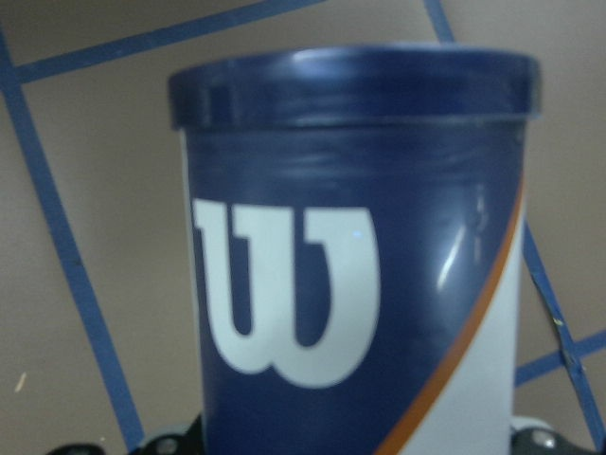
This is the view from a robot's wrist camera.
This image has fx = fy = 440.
How far back from the lens is the surface at (367,399) in mm?
=> 83 mm
Which of the two, the surface at (159,427) or the surface at (474,152), is further from the camera?
=> The surface at (159,427)
How far is the surface at (238,408) to the surface at (367,399) in mm?
=> 29 mm
How far is the surface at (554,174) from where the picture was taken in mm?
=> 261 mm
